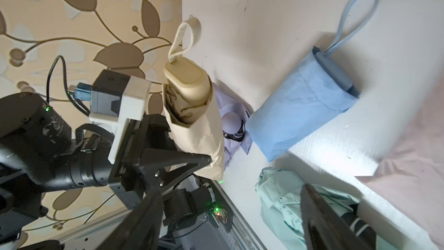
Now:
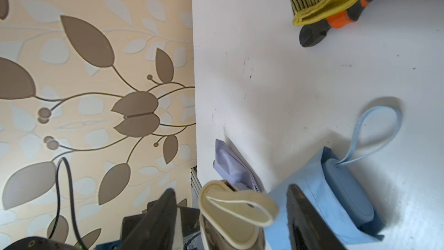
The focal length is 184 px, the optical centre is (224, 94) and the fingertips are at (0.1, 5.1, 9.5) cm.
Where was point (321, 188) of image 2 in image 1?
[312, 70]
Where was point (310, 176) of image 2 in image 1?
[302, 66]
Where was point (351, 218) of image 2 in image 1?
[336, 85]
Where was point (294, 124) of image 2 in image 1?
[286, 39]
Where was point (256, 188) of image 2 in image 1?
[247, 113]
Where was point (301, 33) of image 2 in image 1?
out of view
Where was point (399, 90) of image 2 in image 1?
out of view
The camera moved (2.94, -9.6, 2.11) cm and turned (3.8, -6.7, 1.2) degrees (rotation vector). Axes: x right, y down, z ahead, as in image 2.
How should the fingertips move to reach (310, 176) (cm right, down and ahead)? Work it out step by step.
Same point in image 1: (302, 66)
Lens distortion: small, but non-square pixels can throw off triangulation
Estimated depth ~ 19.0 cm
Right of the camera ~ 8.8 cm
Down from the camera ~ 7.9 cm
From the fingertips = (right, down, depth) - fingertips = (8.8, 7.9, 19.0) - (0.1, 5.1, 9.5) = (8.7, 2.8, 9.5) cm
Between the fingers? no
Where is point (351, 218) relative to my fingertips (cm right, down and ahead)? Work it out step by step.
Same point in image 1: (336, 85)
Lens distortion: small, but non-square pixels can throw off triangulation
Estimated depth ~ 15.7 cm
Right of the camera ~ 10.8 cm
Down from the camera ~ 9.8 cm
From the fingertips = (right, down, depth) - fingertips = (10.8, 9.8, 15.7) - (0.1, 5.1, 9.5) = (10.7, 4.7, 6.2) cm
Between the fingers? no
